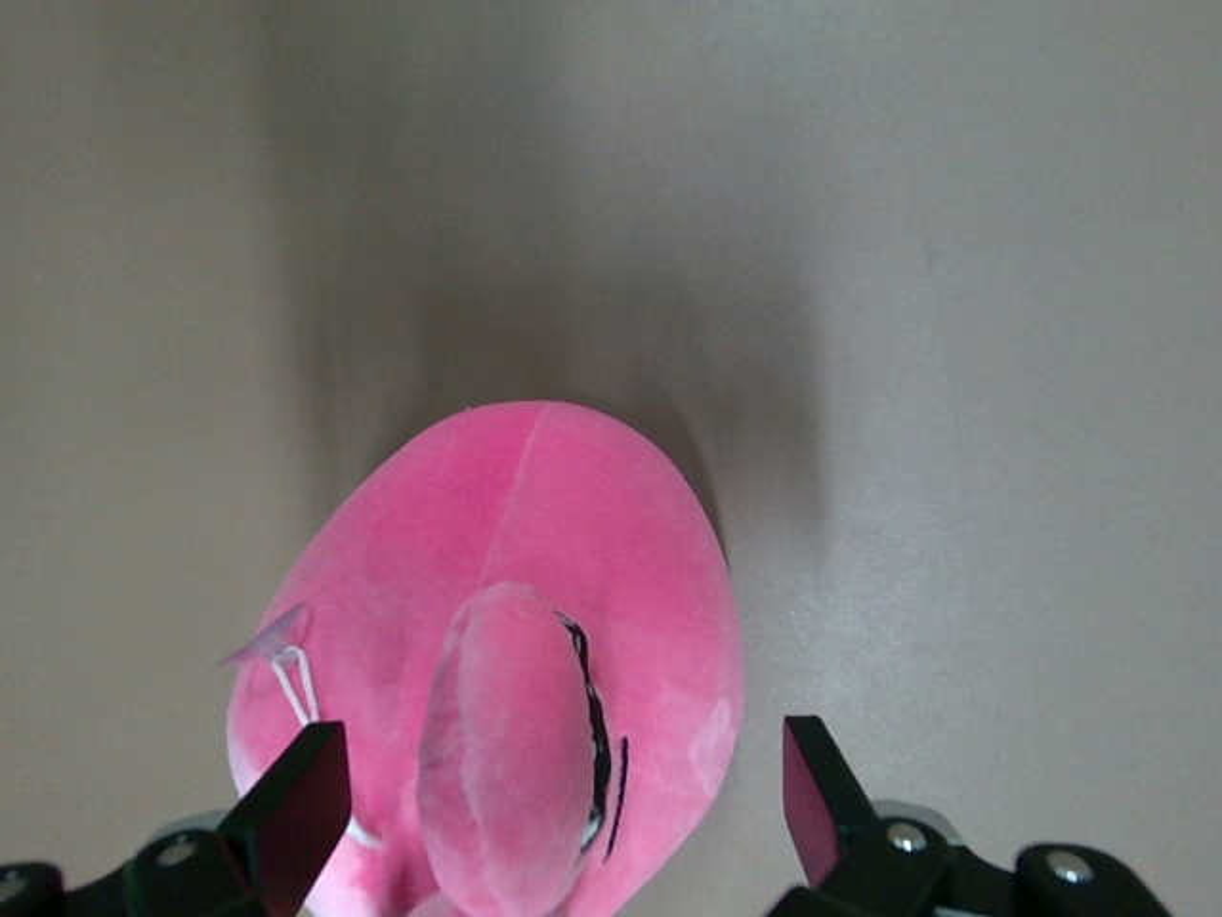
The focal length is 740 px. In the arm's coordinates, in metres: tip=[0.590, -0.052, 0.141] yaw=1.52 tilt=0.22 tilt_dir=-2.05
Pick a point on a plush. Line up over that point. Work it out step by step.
Plush: pixel (508, 705)
Spot straight below the gripper: (566, 730)
Offset right in the image ≈ -0.004 m
Offset up in the image ≈ 0.015 m
Image right, in the arm's axes = (cos(yaw), sin(yaw)) = (cos(1.52), sin(1.52)) = (0.051, 0.999)
Image up, in the arm's axes = (-sin(yaw), cos(yaw)) = (-0.999, 0.051)
Move = offset right × image right + offset up × image up = -0.004 × (0.051, 0.999) + 0.015 × (-0.999, 0.051) = (-0.015, -0.003) m
Target = tip + move = (0.590, -0.052) + (-0.015, -0.003) = (0.575, -0.055) m
Distance to move = √((-0.015)² + (-0.003)²) = 0.015 m
Lined up before moving (within 0.02 m)? 0.015 < 0.02, so yes
